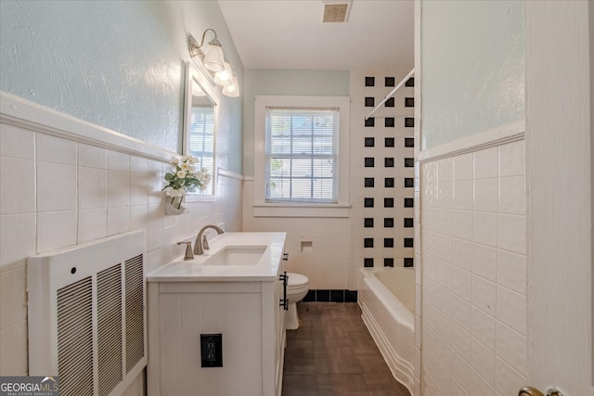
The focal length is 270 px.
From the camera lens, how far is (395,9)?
6.59 feet

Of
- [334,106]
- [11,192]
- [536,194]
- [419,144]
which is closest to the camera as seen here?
[536,194]

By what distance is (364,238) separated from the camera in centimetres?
291

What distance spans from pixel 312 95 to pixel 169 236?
224 cm

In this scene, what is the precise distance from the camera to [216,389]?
104 cm

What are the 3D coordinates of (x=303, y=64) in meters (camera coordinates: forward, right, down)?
(2.83, 0.07, -1.40)

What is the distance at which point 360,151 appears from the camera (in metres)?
2.91

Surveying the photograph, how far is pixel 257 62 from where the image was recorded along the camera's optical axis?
280 centimetres

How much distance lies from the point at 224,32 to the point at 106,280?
208cm

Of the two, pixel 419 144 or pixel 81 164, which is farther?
pixel 419 144

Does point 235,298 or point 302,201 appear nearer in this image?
point 235,298

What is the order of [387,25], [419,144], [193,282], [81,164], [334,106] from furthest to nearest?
[334,106] → [387,25] → [419,144] → [193,282] → [81,164]

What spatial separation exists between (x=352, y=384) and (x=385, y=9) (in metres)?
2.59

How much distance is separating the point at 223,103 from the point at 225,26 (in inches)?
24.9

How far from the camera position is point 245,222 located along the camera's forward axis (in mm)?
2922

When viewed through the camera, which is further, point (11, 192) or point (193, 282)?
point (193, 282)

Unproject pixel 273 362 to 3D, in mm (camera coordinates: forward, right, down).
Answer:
(1039, -91, 633)

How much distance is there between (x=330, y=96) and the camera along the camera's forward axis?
2902 mm

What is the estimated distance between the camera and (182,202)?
134cm

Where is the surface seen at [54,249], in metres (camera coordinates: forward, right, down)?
(0.66, -0.60, 0.13)

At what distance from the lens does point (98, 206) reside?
81 cm

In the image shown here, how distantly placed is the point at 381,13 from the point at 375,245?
2107 millimetres

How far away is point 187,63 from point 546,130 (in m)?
1.53
